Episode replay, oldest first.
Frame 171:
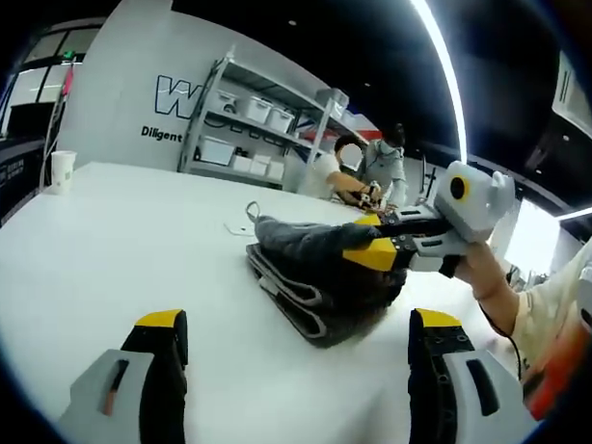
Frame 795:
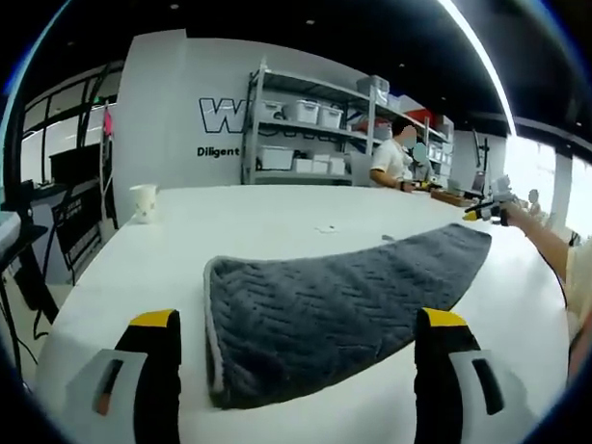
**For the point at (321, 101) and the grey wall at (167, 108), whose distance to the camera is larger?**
the point at (321, 101)

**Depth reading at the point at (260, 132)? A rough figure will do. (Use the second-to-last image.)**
263 centimeters

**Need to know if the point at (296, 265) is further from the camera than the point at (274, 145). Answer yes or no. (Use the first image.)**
no

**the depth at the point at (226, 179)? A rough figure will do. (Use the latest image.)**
247 centimeters

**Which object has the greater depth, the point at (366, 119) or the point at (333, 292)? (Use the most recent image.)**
the point at (366, 119)

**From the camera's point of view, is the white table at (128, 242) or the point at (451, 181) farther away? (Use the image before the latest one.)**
the white table at (128, 242)

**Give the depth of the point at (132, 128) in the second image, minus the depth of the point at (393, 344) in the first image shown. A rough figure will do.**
144 centimeters

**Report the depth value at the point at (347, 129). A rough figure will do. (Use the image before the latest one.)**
292 centimeters

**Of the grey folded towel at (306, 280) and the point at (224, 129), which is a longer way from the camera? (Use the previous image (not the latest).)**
the point at (224, 129)

